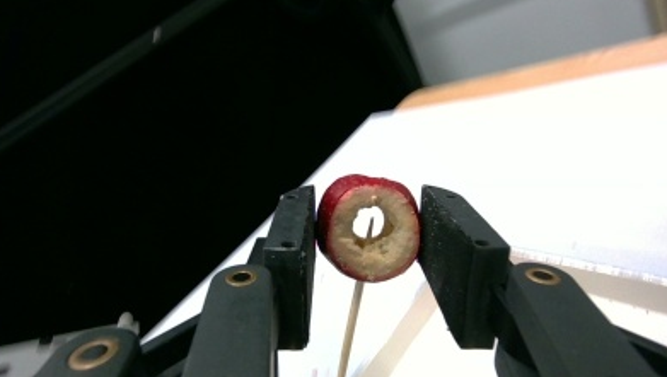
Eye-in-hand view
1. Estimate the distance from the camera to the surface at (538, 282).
Approximately 6.6 cm.
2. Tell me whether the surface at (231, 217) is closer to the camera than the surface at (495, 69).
Yes
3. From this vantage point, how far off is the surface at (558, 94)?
Looks like 35.6 cm.
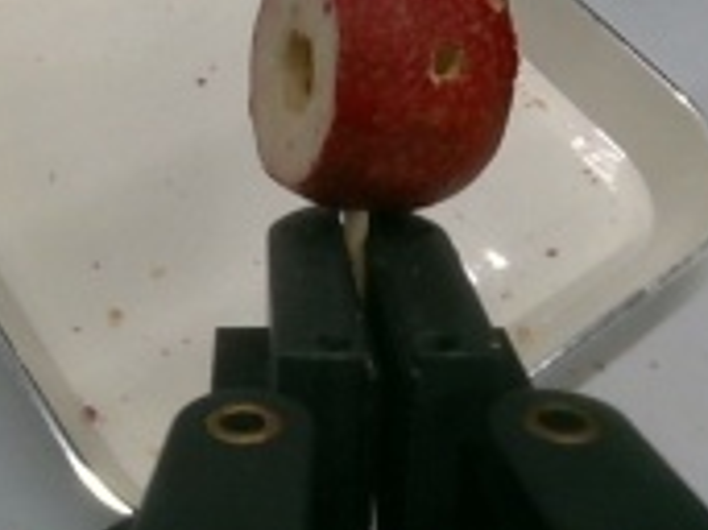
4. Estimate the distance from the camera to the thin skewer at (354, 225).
Approximately 9.5 cm.
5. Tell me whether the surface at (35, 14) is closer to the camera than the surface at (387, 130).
No
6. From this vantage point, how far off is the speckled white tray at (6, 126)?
Looks like 17.6 cm.
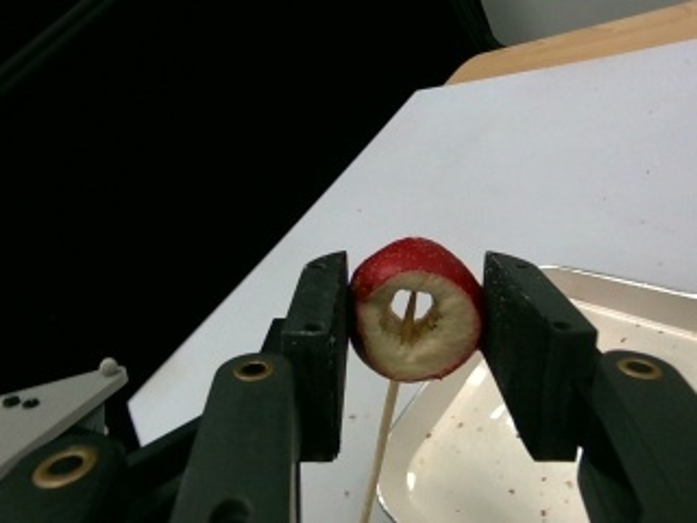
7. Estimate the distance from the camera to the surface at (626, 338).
Approximately 20.9 cm.
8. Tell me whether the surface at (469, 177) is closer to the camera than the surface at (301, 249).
Yes
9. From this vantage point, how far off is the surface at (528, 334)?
Looks like 7.7 cm.
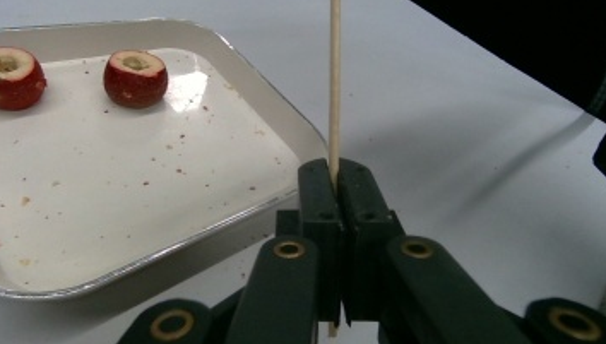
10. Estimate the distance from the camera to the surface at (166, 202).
Approximately 15.6 cm.
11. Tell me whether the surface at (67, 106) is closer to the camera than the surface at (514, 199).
Yes
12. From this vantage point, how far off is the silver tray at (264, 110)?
Looks like 21.3 cm.
